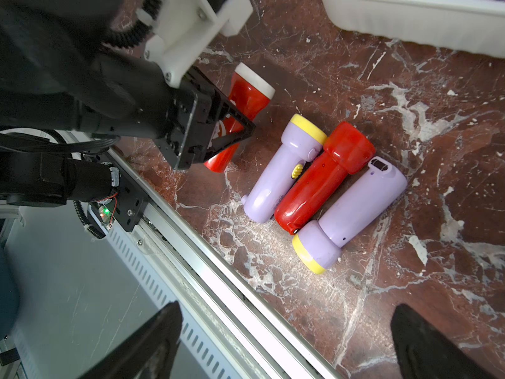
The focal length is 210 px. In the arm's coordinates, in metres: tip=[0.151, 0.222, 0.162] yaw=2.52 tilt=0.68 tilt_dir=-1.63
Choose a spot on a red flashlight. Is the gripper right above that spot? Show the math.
Red flashlight: pixel (349, 150)
Where the gripper would land: (335, 260)
Offset right in the image ≈ 0.016 m
Offset up in the image ≈ 0.096 m
Image right, in the arm's axes = (cos(yaw), sin(yaw)) = (cos(2.52), sin(2.52)) = (-0.813, 0.582)
Image up, in the arm's axes = (-sin(yaw), cos(yaw)) = (-0.582, -0.813)
Move = offset right · image right + offset up · image up = 0.016 · (-0.813, 0.582) + 0.096 · (-0.582, -0.813) = (-0.069, -0.069) m
Goal = tip + move = (0.151, 0.222) + (-0.069, -0.069) = (0.082, 0.153) m
Length of the move = √((-0.069)² + (-0.069)²) = 0.098 m
Lined up (within 0.02 m)? 0.098 ≥ 0.02, so no
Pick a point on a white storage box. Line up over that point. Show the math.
White storage box: pixel (501, 29)
Where the gripper would land: (335, 260)
Offset right in the image ≈ 0.129 m
Offset up in the image ≈ 0.172 m
Image right, in the arm's axes = (cos(yaw), sin(yaw)) = (cos(2.52), sin(2.52)) = (-0.813, 0.582)
Image up, in the arm's axes = (-sin(yaw), cos(yaw)) = (-0.582, -0.813)
Move = offset right · image right + offset up · image up = 0.129 · (-0.813, 0.582) + 0.172 · (-0.582, -0.813) = (-0.205, -0.065) m
Goal = tip + move = (0.151, 0.222) + (-0.205, -0.065) = (-0.054, 0.157) m
Length of the move = √((-0.205)² + (-0.065)²) = 0.215 m
Lined up already (within 0.02 m)? 0.215 ≥ 0.02, so no
